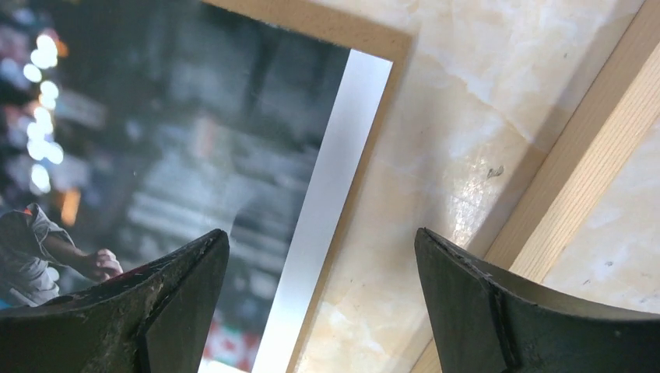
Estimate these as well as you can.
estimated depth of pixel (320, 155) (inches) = 5.6
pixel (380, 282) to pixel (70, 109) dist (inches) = 6.3
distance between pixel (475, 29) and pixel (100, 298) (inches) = 5.7
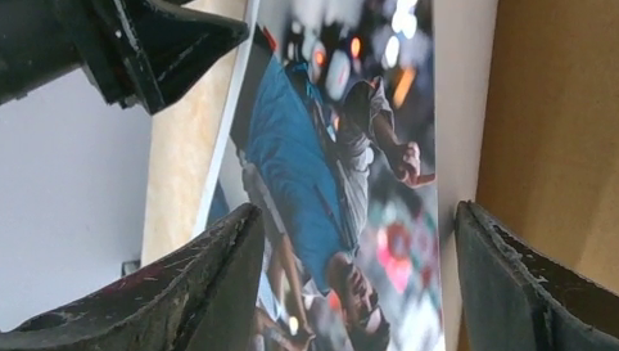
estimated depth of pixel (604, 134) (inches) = 6.6
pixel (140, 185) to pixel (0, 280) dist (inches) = 7.1
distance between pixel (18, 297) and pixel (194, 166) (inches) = 13.1
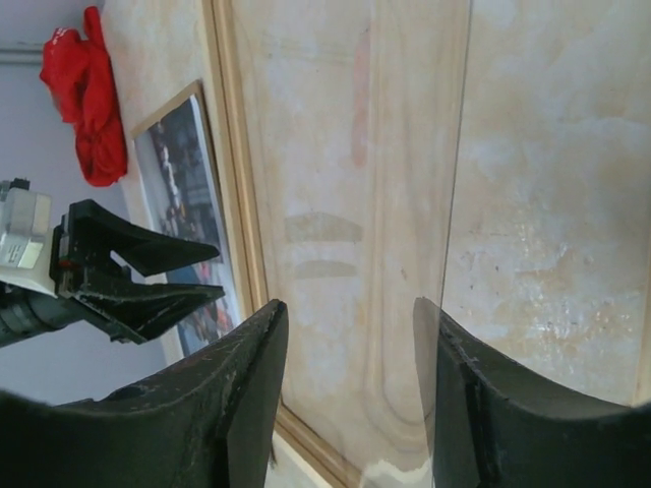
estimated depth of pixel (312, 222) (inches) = 12.1
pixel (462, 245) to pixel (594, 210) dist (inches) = 2.5
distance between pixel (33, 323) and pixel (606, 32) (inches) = 16.6
